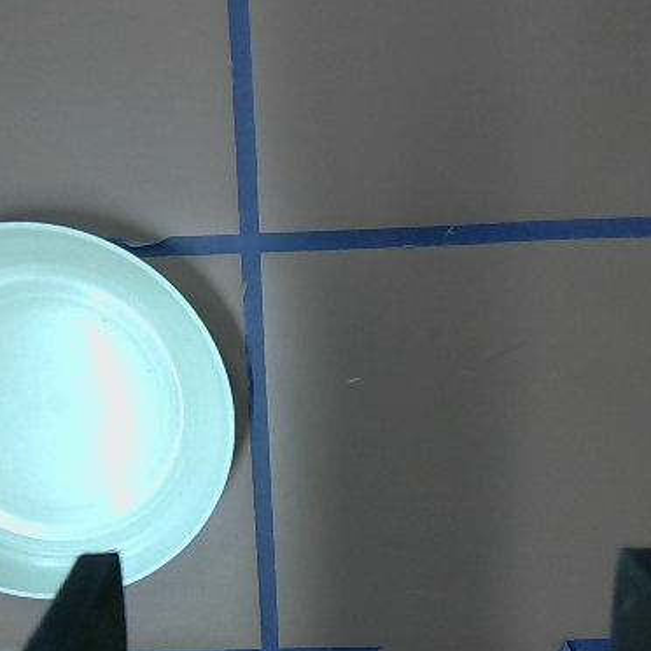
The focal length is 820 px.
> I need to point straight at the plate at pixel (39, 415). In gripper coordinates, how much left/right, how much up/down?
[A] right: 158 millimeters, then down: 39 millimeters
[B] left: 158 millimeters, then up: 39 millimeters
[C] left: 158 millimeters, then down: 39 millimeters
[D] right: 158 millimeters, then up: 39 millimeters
C
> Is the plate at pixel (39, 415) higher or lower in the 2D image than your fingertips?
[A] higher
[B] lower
A
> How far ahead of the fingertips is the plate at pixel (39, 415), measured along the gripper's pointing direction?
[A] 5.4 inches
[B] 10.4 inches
B
